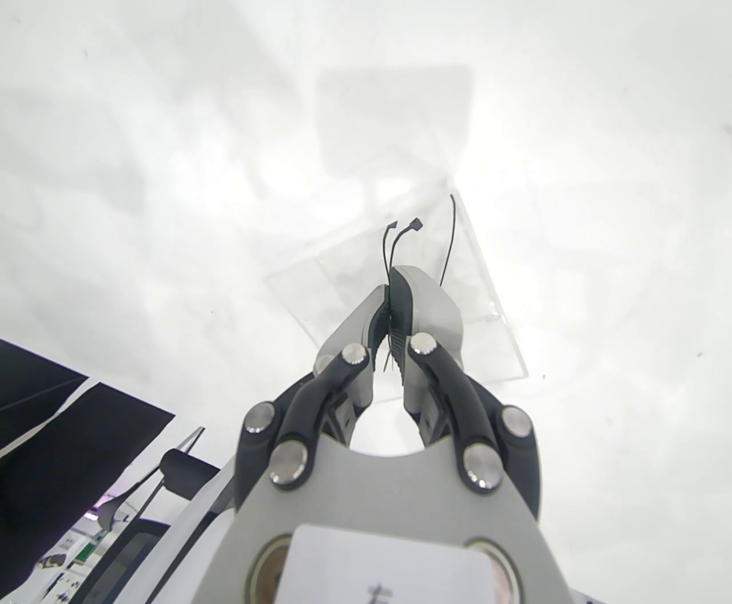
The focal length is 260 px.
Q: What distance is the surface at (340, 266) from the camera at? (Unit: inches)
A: Roughly 6.1 in from the viewpoint.
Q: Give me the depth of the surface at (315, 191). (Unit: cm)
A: Looks like 13.6 cm.
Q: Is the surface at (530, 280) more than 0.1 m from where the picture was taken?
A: yes
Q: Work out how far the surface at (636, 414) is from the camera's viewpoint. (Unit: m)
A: 0.166 m from the camera.
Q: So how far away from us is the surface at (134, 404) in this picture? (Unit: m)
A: About 0.590 m from the camera.
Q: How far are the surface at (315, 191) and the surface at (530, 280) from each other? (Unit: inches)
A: The distance is about 4.9 in.
